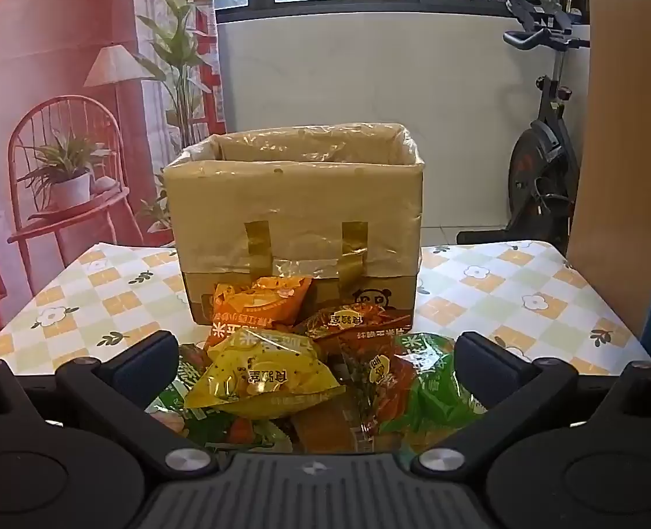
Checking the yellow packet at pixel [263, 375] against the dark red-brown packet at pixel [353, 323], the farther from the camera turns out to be the dark red-brown packet.
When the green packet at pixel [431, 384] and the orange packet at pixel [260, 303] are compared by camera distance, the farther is the orange packet.
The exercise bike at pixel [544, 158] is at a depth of 1359 mm.
